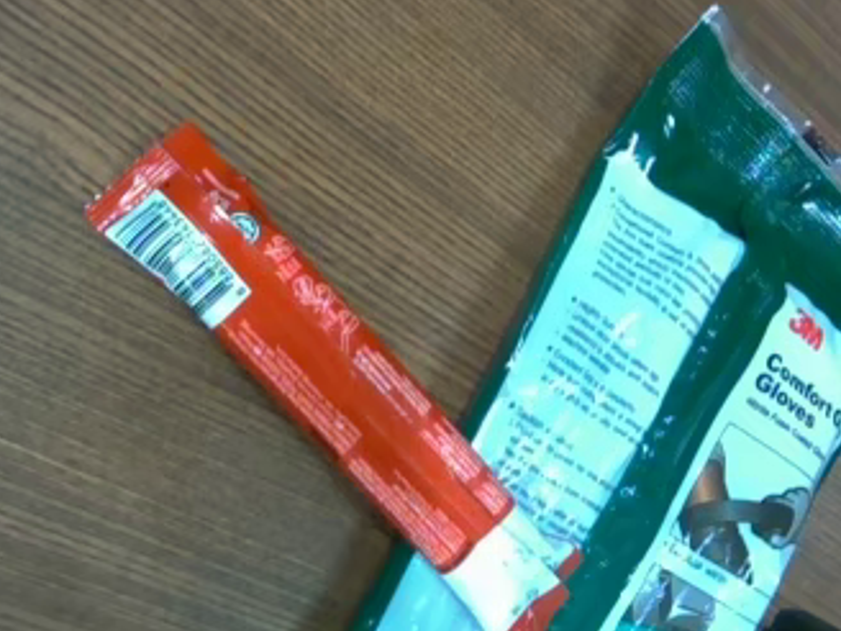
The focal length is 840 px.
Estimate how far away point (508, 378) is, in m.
0.22
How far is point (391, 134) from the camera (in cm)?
21.4
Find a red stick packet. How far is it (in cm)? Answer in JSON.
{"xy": [178, 211], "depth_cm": 19.3}
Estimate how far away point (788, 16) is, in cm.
25.8
